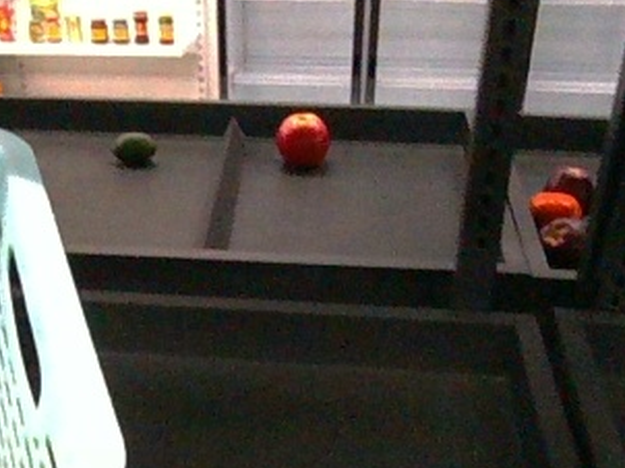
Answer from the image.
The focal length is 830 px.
From the lens, the spot at x=563, y=373 is about 832 mm away.
In the depth comparison of the spot at x=495, y=396 and the spot at x=1, y=346, the closer one is the spot at x=1, y=346.
In the real scene, the spot at x=73, y=446 and the spot at x=499, y=125 are separated by 681 mm, point to point.
Of the spot at x=73, y=446 and the spot at x=609, y=235, the one nearer the lens is the spot at x=73, y=446.
